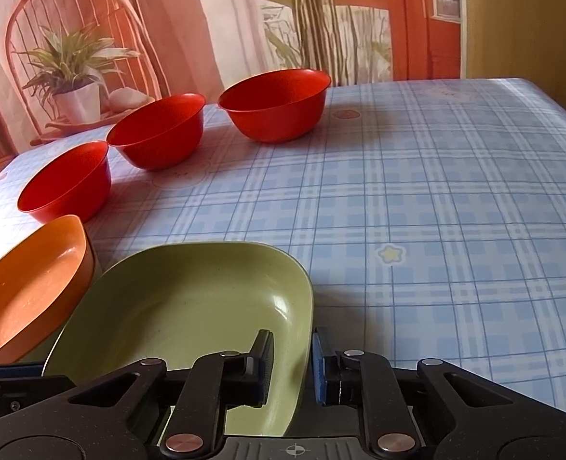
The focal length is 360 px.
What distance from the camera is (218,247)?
205mm

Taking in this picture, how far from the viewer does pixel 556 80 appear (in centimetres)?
45.1

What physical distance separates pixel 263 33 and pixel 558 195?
478 mm

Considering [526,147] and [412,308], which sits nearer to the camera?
[412,308]

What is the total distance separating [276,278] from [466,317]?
4.41 inches

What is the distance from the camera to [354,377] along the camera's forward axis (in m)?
0.087

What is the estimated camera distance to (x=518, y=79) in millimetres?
429

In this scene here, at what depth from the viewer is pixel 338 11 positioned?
46.6 cm

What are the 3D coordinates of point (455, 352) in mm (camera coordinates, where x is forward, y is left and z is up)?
(170, -92, -65)

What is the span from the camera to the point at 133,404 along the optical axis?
6.4cm

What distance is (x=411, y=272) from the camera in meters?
0.217

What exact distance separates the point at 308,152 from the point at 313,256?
0.135m

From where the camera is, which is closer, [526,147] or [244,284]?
[244,284]

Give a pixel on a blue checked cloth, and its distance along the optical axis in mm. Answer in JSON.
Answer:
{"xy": [453, 214], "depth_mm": 247}

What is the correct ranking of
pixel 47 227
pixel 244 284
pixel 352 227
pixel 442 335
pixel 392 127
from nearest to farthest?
pixel 442 335 → pixel 244 284 → pixel 352 227 → pixel 47 227 → pixel 392 127

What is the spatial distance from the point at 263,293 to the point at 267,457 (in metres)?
0.148

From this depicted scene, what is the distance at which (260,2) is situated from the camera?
1.584 ft

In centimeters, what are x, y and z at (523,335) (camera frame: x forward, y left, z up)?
(16.4, -13.6, -5.8)
